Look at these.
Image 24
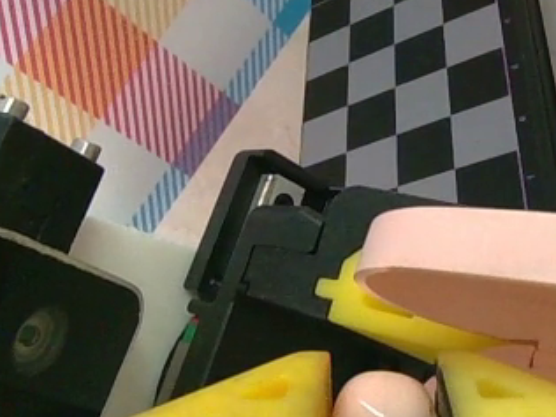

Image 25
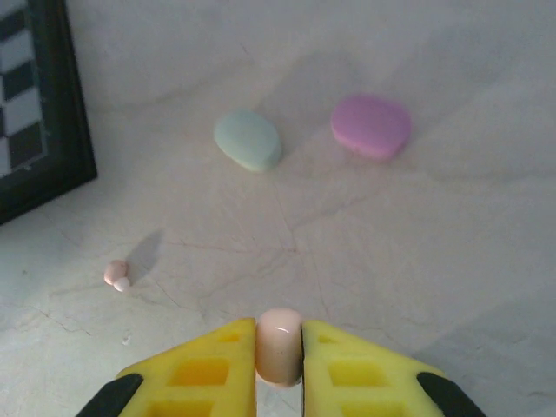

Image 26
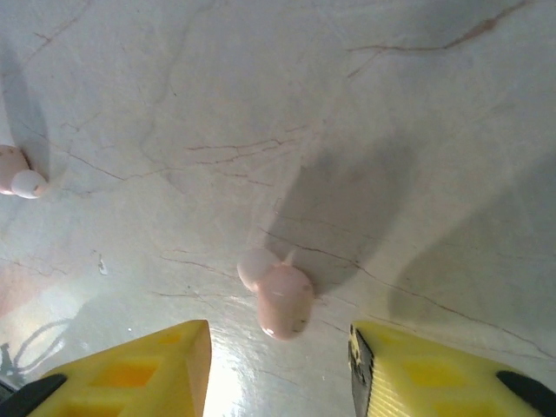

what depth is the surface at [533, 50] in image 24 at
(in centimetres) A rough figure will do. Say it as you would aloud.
forty-one centimetres
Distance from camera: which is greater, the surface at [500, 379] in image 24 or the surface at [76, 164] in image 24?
the surface at [76, 164] in image 24
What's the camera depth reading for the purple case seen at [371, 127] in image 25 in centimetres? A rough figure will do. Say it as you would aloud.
twenty-five centimetres
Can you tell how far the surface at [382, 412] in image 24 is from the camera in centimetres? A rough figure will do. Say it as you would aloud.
eight centimetres
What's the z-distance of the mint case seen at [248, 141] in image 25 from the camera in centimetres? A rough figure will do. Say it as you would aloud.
twenty-seven centimetres
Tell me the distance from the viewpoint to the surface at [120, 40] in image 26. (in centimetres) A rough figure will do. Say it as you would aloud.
ten centimetres
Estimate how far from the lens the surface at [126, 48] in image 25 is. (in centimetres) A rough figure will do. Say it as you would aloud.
thirty-seven centimetres
